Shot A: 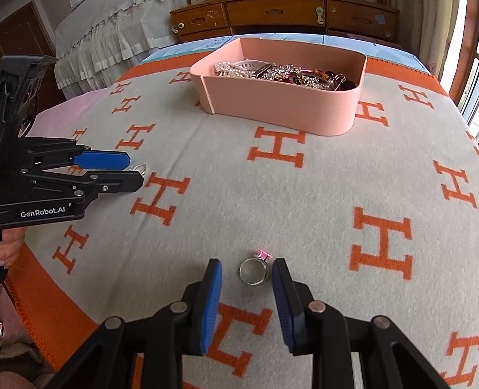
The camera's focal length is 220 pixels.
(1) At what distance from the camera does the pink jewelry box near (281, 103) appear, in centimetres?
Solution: 17.6
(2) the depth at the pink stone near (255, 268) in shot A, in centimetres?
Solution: 12.9
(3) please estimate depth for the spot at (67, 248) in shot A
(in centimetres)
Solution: 16.8
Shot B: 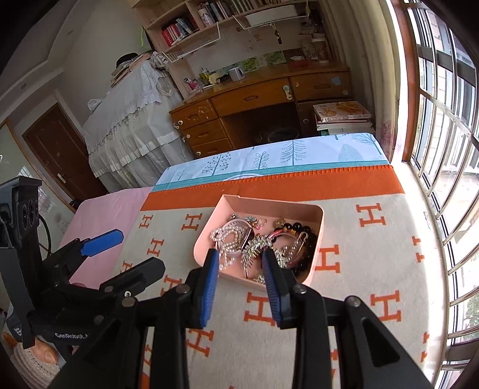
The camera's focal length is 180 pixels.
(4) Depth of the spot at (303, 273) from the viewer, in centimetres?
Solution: 22.5
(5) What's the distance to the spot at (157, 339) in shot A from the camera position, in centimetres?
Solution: 5.7
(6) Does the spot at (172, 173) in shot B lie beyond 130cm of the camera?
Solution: no
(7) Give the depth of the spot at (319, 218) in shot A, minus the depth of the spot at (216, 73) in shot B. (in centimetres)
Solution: -106.8
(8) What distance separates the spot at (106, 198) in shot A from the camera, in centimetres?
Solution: 19.2
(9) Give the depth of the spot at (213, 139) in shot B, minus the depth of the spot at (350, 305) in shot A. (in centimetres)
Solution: 113.2
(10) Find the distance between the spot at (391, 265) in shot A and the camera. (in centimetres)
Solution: 11.0
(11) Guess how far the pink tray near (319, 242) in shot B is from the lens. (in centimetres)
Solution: 21.7
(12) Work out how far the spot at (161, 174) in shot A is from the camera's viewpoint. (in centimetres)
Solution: 19.1
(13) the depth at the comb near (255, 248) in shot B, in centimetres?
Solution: 25.7
